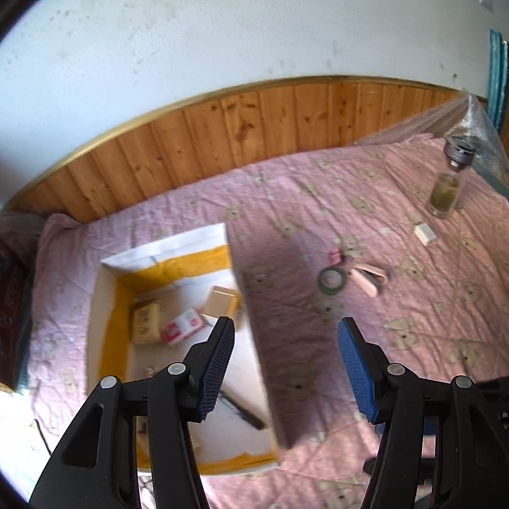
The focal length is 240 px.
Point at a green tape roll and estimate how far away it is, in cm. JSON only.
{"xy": [331, 280], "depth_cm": 39.4}
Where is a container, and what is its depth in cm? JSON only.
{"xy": [459, 152], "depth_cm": 33.9}
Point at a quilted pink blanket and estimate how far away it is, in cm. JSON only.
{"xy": [453, 308], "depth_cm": 33.9}
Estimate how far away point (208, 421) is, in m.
0.272
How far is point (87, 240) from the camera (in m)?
0.521
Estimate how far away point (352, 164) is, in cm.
60.1
